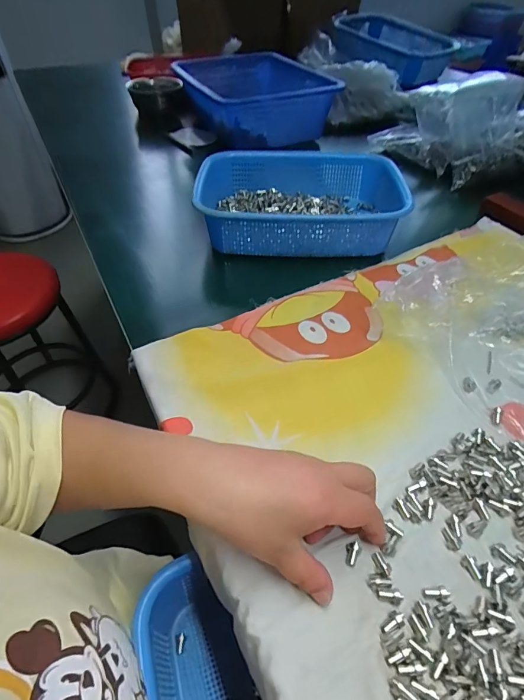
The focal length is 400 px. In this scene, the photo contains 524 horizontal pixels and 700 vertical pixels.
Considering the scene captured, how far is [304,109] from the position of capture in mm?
753

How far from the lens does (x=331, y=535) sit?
0.957 ft

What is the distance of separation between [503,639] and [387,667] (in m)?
0.075

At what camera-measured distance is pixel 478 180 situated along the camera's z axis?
664 millimetres

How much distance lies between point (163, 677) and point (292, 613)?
0.175 m

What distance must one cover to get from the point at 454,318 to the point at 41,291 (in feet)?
3.535

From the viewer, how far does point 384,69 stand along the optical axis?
0.819m

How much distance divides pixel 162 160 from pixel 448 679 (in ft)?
3.448

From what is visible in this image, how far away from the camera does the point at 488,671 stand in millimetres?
235

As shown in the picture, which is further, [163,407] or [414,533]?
[163,407]

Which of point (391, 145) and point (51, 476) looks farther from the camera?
point (391, 145)

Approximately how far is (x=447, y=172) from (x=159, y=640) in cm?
77.9

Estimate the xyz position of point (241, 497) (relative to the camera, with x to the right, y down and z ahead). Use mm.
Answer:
(-12, 86, 231)

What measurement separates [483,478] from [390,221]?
12.57 inches

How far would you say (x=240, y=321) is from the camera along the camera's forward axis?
45.9 centimetres

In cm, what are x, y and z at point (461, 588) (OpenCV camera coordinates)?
(13.4, 16.1, 26.9)

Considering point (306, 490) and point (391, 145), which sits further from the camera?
point (391, 145)

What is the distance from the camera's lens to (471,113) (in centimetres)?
66.1

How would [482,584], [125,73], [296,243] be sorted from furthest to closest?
[125,73]
[296,243]
[482,584]

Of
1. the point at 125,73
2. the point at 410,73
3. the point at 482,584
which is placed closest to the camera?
the point at 482,584

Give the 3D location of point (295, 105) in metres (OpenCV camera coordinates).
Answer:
(0.062, -0.456, 0.745)

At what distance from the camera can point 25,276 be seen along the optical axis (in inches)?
44.12

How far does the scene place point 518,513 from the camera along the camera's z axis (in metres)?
0.298
